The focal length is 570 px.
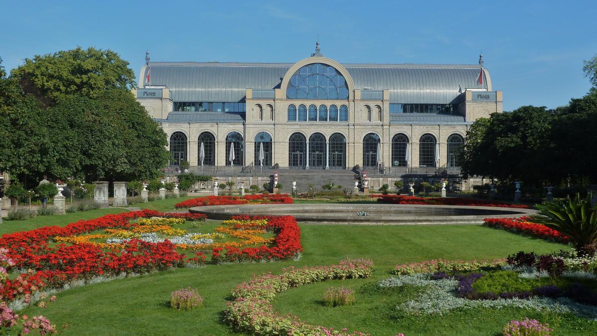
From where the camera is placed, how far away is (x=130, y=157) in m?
42.7

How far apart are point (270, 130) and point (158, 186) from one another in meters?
28.0

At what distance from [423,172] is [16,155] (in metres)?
50.2

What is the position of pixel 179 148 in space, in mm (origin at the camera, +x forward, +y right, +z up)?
(74438, -15539, 2606)

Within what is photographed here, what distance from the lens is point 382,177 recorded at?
65125 mm

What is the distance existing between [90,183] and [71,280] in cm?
2942

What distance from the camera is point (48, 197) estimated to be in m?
31.2

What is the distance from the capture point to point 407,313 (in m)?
9.08

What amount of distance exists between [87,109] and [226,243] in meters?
26.7

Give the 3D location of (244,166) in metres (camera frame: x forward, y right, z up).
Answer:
(71.69, -6.81, 0.19)

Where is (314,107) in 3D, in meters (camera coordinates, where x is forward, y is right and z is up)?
(73.50, 2.03, 7.85)

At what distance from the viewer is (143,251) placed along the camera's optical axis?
15.3m

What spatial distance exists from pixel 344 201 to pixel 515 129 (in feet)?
50.5

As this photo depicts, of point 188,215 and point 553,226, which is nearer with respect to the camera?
point 553,226

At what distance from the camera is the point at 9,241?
15672 millimetres

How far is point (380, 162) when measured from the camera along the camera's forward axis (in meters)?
73.1

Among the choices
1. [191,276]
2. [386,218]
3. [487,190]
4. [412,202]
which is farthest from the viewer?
[487,190]

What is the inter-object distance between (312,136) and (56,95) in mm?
31423

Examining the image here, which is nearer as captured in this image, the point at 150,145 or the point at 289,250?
the point at 289,250

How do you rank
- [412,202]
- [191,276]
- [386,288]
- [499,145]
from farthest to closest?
[499,145], [412,202], [191,276], [386,288]

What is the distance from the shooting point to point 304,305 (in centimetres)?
1018

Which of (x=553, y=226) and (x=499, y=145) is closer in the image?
(x=553, y=226)

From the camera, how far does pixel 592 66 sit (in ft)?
191
